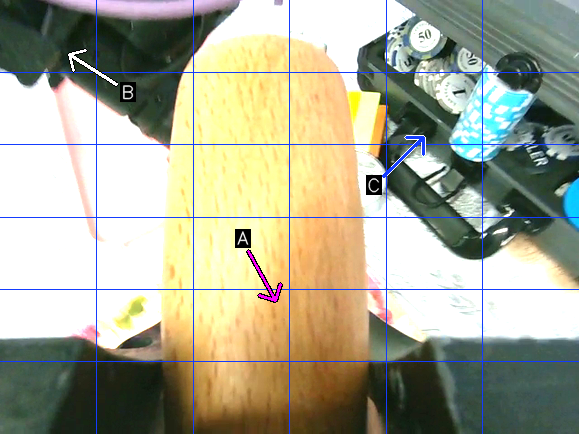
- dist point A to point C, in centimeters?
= 34.9
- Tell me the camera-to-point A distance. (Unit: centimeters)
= 5.3
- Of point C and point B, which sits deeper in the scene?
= point C
